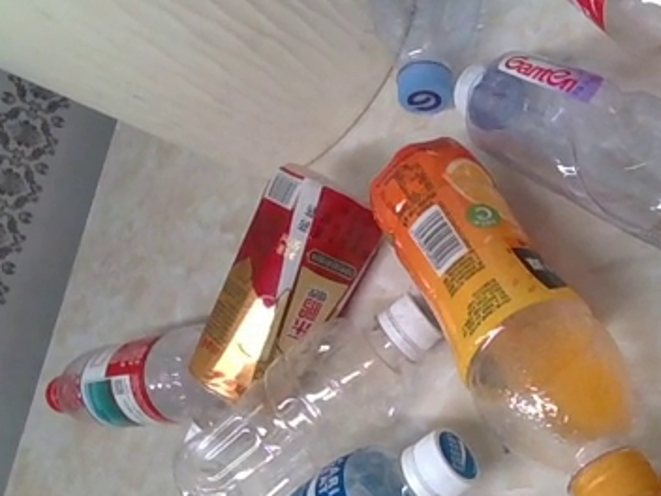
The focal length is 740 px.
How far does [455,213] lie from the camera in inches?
13.29

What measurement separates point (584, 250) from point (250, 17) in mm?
237

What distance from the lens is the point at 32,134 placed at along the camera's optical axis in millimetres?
868

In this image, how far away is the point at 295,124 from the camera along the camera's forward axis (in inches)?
20.03

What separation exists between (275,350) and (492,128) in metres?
0.174

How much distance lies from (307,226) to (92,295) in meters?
0.399

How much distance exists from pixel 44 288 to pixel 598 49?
2.209 ft

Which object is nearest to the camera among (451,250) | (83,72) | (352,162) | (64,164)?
(451,250)

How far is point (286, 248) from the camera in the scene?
16.50 inches

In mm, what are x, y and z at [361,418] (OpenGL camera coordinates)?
(16, -89, -381)

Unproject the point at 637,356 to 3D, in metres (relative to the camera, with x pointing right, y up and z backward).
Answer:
(0.133, -0.047, -0.307)

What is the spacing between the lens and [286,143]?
522mm

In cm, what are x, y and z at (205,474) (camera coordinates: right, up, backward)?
(-6.5, -11.8, -38.5)

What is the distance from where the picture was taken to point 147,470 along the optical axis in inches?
22.13

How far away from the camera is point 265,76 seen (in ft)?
1.549

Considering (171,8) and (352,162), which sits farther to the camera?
(352,162)

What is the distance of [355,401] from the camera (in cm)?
37.7

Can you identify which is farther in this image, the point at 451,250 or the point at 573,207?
the point at 573,207

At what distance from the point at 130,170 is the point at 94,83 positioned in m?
0.334

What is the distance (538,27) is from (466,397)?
0.217 metres

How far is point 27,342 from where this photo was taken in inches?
32.79

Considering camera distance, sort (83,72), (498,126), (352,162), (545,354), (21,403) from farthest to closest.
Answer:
(21,403), (352,162), (83,72), (498,126), (545,354)

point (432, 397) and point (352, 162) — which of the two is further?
point (352, 162)
